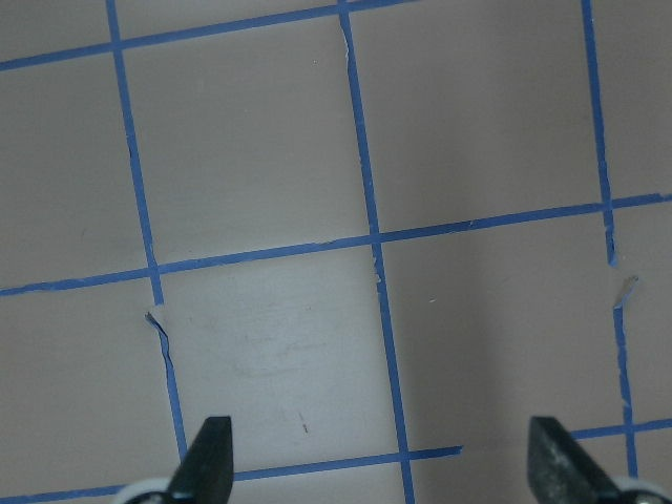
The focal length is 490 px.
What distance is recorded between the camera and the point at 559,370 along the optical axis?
0.516 metres

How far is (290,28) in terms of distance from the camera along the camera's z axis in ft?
1.638

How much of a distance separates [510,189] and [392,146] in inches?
5.16

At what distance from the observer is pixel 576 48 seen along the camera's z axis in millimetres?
491

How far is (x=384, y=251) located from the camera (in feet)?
1.683

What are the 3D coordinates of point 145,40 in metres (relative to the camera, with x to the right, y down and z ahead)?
(-0.203, -0.220, 0.505)

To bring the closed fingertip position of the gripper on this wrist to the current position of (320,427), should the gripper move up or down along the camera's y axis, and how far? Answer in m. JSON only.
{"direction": "down", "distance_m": 0.135}

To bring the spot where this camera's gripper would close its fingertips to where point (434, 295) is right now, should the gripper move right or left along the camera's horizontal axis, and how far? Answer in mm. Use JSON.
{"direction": "right", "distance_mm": 87}

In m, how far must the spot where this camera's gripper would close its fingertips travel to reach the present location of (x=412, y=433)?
0.398

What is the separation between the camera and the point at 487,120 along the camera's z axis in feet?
1.639

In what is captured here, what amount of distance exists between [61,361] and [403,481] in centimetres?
39.9

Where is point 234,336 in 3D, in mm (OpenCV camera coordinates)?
(-115, 93, 526)

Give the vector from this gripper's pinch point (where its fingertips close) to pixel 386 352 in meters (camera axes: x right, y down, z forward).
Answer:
(0.038, 0.050, 0.361)

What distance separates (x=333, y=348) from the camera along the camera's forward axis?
523mm

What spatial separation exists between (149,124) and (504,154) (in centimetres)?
37.2

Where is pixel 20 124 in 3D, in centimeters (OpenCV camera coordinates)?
(-34.2, -13.5, 51.6)

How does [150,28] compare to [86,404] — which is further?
[86,404]

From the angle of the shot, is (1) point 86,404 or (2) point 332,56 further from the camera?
(1) point 86,404

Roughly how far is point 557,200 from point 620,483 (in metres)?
0.315

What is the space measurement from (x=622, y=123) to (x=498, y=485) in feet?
1.328

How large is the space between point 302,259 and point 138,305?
18.7cm

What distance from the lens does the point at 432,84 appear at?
19.63 inches

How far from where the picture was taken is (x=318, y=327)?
20.56 inches

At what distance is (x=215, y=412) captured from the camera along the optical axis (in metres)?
0.534
